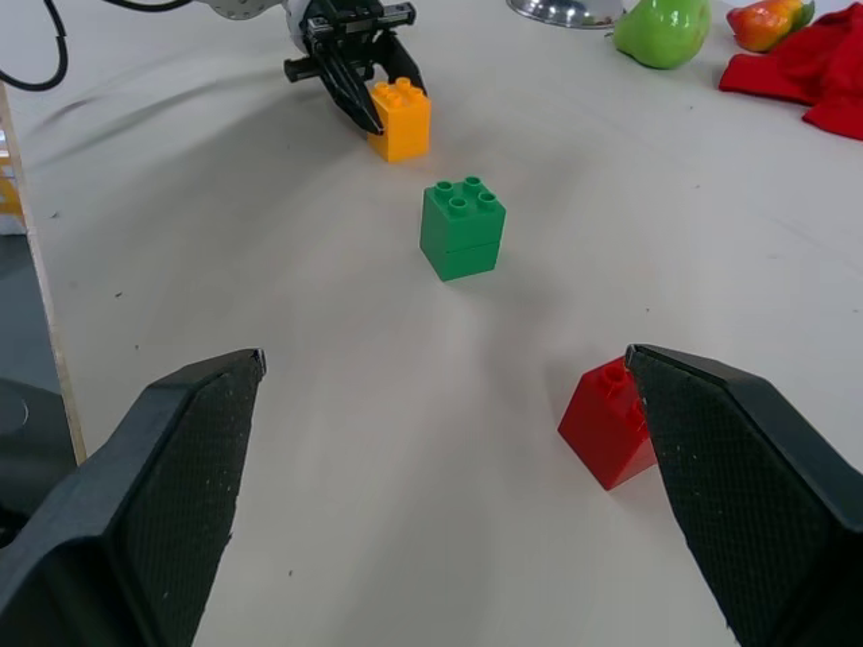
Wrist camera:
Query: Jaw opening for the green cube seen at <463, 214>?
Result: Somewhere near 4.3cm.
